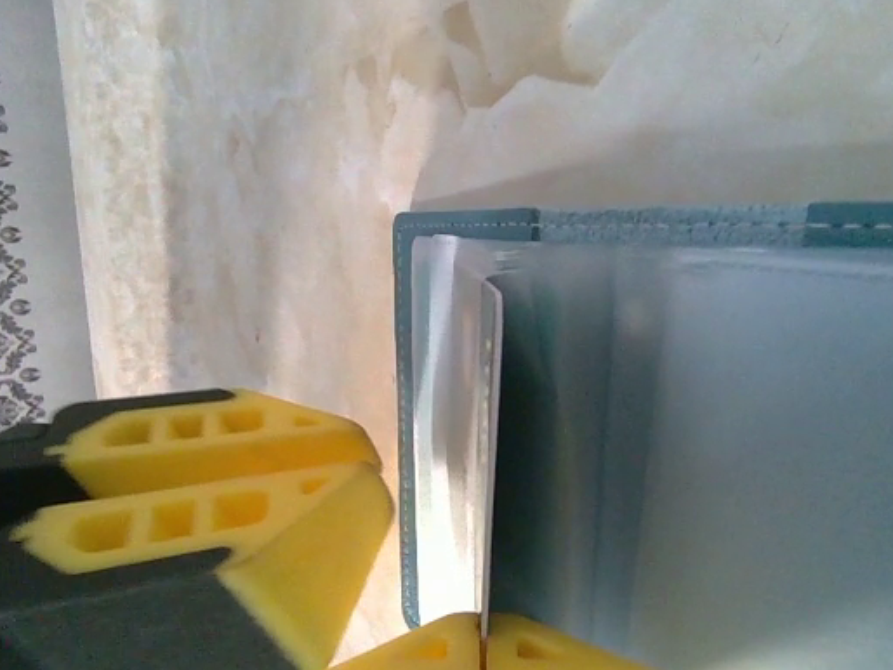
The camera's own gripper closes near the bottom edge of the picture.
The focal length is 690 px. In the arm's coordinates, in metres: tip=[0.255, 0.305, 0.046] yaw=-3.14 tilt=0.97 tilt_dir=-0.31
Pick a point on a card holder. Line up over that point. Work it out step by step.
Card holder: pixel (701, 223)
Where the gripper would land: (628, 588)
Error right in the image ≈ 0.007 m
Error up in the image ≈ 0.057 m
Image right, in the arm's axes = (cos(yaw), sin(yaw)) = (cos(-3.14), sin(-3.14)) = (-1.000, -0.002)
Image up, in the arm's axes = (-sin(yaw), cos(yaw)) = (0.002, -1.000)
Move = error right · image right + error up · image up = 0.007 · (-1.000, -0.002) + 0.057 · (0.002, -1.000) = (-0.007, -0.057) m
Target = tip + move = (0.255, 0.305) + (-0.007, -0.057) = (0.248, 0.248) m
Length of the move = √((-0.007)² + (-0.057)²) = 0.057 m
Lined up before the move (within 0.02 m)? 0.057 ≥ 0.02, so no
